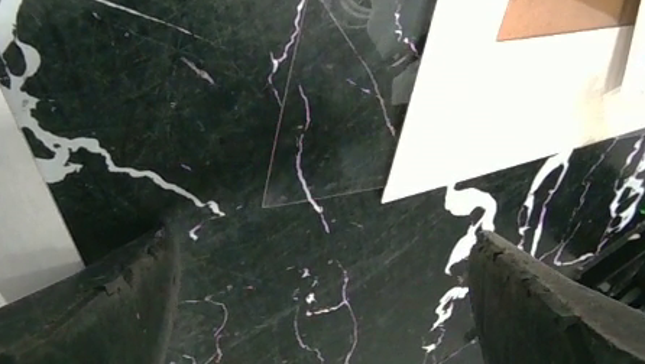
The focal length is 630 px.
Of the two, the spot at pixel (213, 237) and the spot at pixel (2, 233), the one nearest the camera is the spot at pixel (2, 233).
The spot at pixel (574, 107) has a depth from the camera of 215 mm.
Looking through the camera, the spot at pixel (70, 328) is about 91 mm away.
For the spot at pixel (104, 270) versus the spot at pixel (362, 171), closer to the camera is the spot at pixel (104, 270).
The distance separating the spot at pixel (70, 328) and the spot at pixel (362, 171) is roughly 100 mm.
The spot at pixel (154, 36) lies at roughly 118 mm from the camera.
